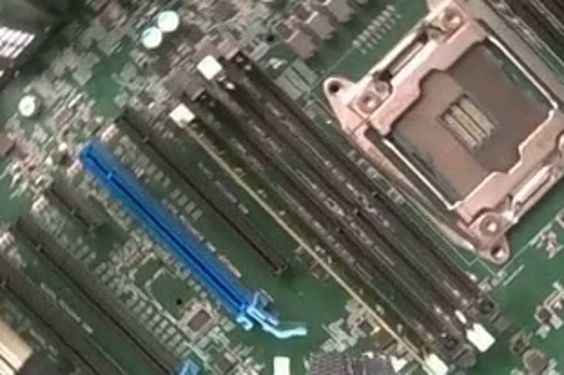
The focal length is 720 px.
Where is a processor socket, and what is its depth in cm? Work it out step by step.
Position in the image: (461, 115)
Edge pixels: (394, 47), (542, 197)
Span in the image = √((542 - 394)² + (197 - 47)²) = 211 px
True span ≈ 8.4 cm
Depth = focal length · true span / span in the image = 720 · 8.4 / 211 = 28.7 cm
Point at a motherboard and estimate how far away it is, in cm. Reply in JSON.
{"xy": [369, 105], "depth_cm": 28.4}
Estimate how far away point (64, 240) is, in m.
0.293
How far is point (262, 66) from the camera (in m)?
0.289
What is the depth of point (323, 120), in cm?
29.1
